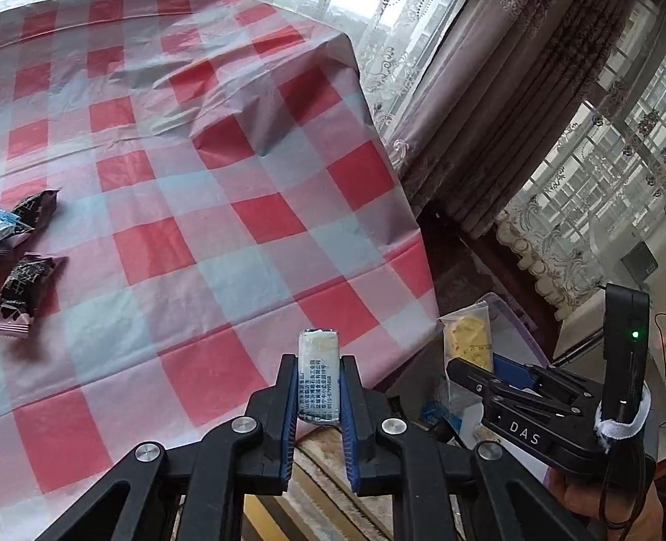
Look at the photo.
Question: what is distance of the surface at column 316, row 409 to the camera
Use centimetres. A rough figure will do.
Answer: I'd say 10 cm.

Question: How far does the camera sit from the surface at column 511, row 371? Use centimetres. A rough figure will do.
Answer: Looks like 22 cm.

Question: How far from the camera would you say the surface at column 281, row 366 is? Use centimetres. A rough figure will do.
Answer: I'd say 11 cm.

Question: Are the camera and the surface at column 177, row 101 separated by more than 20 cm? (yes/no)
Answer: yes

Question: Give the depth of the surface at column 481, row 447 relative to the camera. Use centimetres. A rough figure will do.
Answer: About 6 cm from the camera.

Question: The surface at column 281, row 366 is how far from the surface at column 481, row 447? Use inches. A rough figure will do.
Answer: It's about 3 in.

